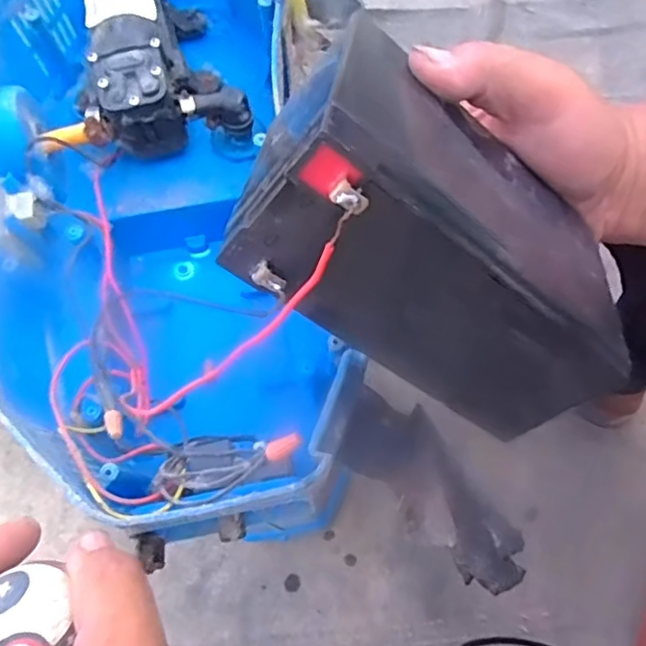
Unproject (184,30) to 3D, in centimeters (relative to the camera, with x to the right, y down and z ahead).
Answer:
(-9.5, -20.1, 43.0)

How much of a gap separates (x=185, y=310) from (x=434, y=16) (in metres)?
0.75

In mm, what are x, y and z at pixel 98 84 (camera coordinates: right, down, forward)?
(-129, -137, 360)

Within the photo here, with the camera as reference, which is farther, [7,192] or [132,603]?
[7,192]

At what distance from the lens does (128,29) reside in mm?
373

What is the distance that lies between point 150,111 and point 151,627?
281mm

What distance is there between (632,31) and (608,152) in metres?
0.82

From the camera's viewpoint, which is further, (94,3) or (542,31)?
(542,31)

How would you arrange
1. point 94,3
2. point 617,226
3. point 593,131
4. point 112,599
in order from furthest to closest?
point 94,3 → point 617,226 → point 593,131 → point 112,599

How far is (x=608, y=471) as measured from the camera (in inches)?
27.78

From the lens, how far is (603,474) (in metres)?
0.70

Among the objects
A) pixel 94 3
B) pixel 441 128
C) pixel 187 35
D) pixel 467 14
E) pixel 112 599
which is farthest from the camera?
pixel 467 14

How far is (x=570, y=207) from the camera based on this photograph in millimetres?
280

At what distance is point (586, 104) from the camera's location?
0.836 feet

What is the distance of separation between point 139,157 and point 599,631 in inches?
26.87

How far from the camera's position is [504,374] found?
0.22m

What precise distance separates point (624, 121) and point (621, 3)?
0.84 metres

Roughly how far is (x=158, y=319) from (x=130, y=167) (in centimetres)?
10.0

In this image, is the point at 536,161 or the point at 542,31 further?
the point at 542,31

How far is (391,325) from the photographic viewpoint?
0.21 m

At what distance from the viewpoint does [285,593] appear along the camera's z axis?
664 mm

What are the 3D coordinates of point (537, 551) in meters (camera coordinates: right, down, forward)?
(0.256, 0.273, 0.681)

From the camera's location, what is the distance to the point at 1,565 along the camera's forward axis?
0.21 meters
